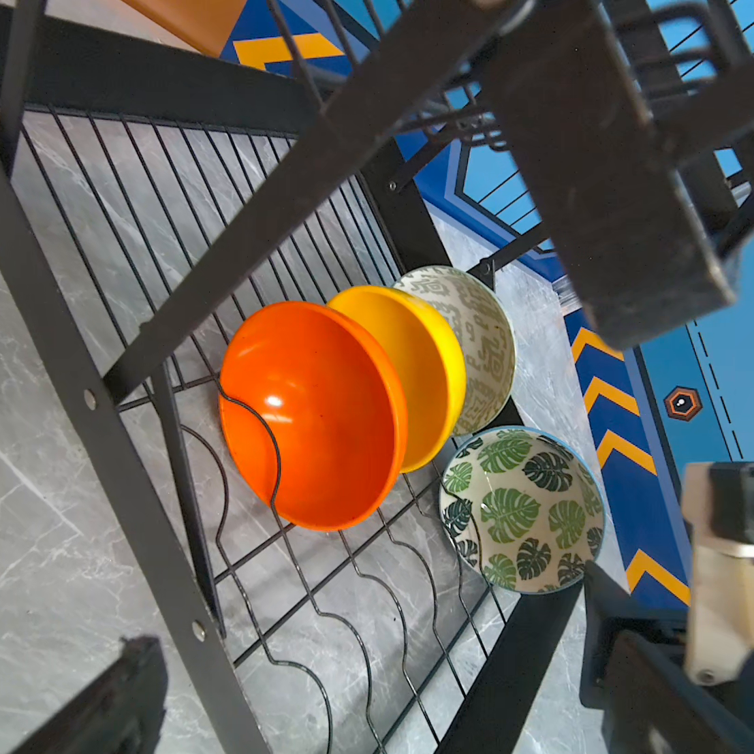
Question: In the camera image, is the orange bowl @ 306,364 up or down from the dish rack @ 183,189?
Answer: down

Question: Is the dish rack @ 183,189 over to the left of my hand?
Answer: yes

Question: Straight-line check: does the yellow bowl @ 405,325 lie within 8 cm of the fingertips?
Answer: no

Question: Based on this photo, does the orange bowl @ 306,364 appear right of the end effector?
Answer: no

